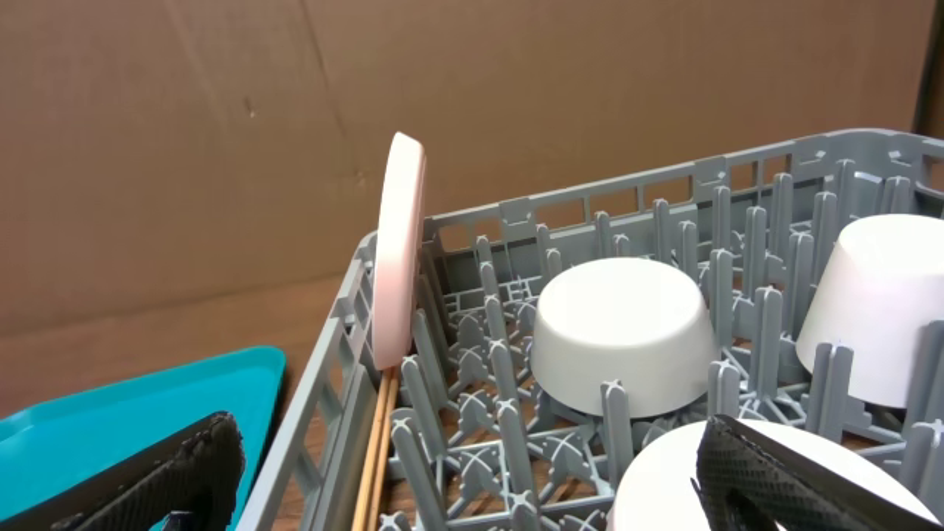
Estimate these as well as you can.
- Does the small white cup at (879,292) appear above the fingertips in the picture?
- Yes
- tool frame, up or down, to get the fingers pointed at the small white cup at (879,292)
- Down
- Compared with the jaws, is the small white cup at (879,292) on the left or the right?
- Right
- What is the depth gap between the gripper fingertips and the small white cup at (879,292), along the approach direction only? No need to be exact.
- ~0.14 meters
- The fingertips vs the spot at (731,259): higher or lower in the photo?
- Lower
